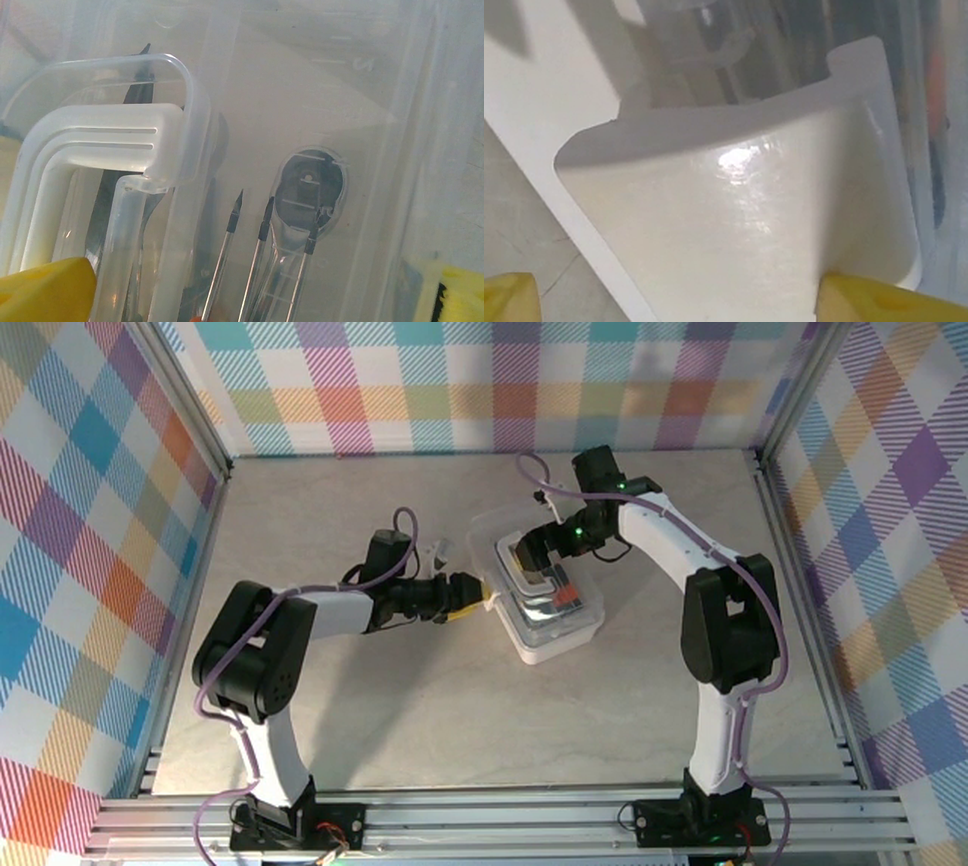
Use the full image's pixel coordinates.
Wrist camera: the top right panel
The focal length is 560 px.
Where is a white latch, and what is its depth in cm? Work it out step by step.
Pixel: (740, 219)
Opposite edges: (615, 254), (903, 161)
Apparent size = √((903 − 615)² + (254 − 161)²) = 303 px
Real size ≈ 4.7 cm
Depth = focal length × real size / apparent size = 560 × 4.7 / 303 = 8.7 cm
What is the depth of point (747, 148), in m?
0.077
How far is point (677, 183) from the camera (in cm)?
8.1
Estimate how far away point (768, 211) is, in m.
0.083
